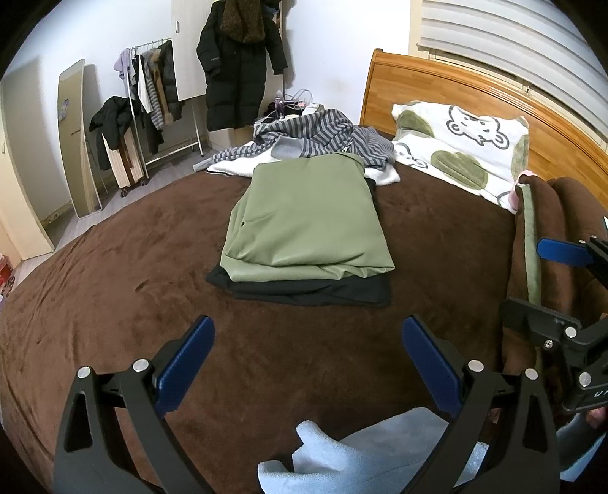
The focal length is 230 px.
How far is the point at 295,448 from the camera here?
21.0 cm

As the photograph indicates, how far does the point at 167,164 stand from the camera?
186.7 cm

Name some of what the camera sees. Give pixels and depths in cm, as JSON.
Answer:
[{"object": "crumpled grey striped hoodie", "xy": [323, 132], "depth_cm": 64.5}, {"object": "folded olive-green garment", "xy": [308, 224], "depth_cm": 34.7}, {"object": "brown plush bedspread", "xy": [114, 289], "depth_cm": 36.6}, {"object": "folded black garment", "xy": [315, 291], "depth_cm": 34.9}]

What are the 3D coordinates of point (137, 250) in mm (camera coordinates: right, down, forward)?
(-393, -1, 443)

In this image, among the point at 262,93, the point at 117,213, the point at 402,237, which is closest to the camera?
the point at 402,237

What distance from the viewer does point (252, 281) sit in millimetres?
343

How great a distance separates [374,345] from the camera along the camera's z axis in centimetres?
31.2

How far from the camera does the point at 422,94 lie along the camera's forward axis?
0.768 meters

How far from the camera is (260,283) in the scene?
34.8 cm

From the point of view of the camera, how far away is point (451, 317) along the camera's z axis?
33.6 cm

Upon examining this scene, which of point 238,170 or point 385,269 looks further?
point 238,170

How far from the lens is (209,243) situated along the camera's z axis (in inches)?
18.21

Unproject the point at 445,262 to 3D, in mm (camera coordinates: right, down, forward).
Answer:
(286, 24, 425)

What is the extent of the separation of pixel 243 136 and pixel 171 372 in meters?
1.866

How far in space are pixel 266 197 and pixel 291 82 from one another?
1587mm

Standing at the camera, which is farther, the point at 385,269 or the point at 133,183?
the point at 133,183

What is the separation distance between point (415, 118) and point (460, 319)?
838 millimetres

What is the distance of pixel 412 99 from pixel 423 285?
90.0cm
